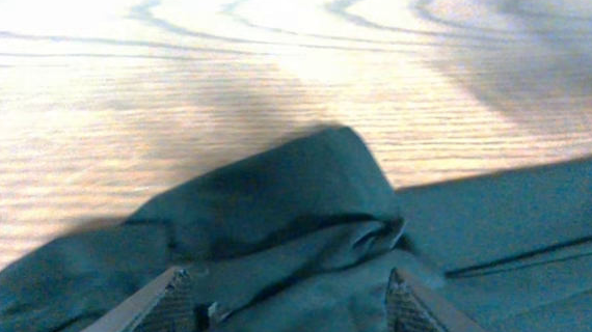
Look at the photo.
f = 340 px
Taking depth into account, the point at (x=45, y=204) and the point at (x=307, y=258) are 19.6 cm apart.
The point at (x=467, y=22) has a depth from the camera of 35.9 cm.
The point at (x=401, y=312) lies at a distance from the point at (x=487, y=228) of about 22.6 cm.
Of the point at (x=401, y=312) and the point at (x=45, y=204), the lower depth value goes to the point at (x=401, y=312).
Measured from the camera, the point at (x=307, y=258) is 21.3 cm away.
The distance between the lens and the point at (x=413, y=83) is 32.1 cm.
